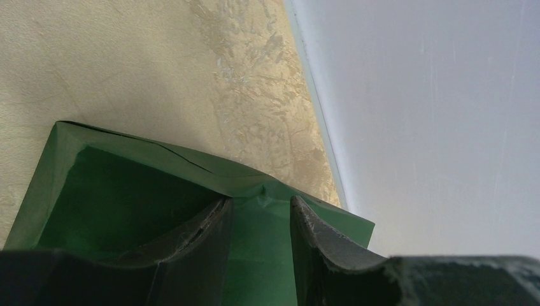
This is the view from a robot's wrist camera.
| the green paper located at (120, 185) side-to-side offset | 6 centimetres to the left. |
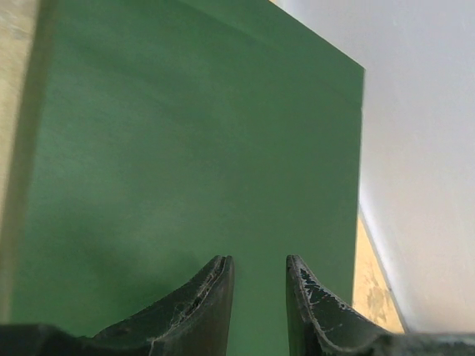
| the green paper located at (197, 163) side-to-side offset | 4 centimetres to the left. |
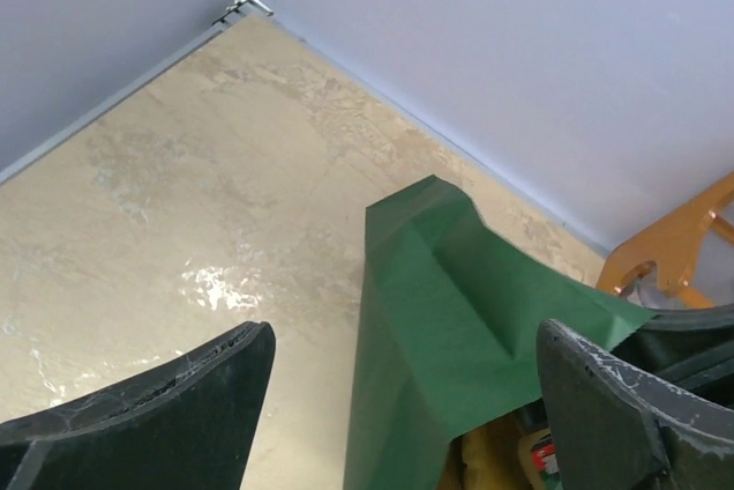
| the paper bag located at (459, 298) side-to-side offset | 2 centimetres to the right. |
